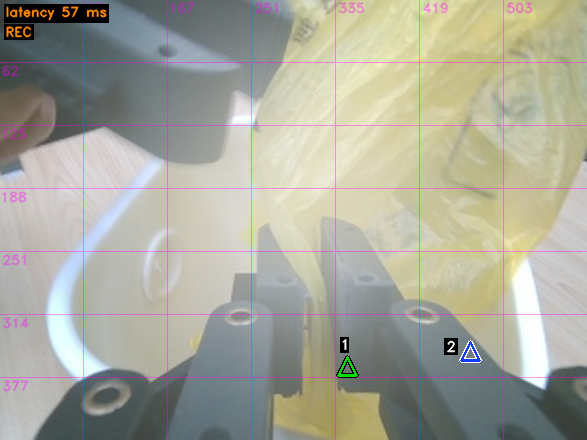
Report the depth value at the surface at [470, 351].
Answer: 6.3 centimeters
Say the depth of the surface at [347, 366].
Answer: 8.1 centimeters
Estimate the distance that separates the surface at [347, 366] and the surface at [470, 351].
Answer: 2.6 centimeters
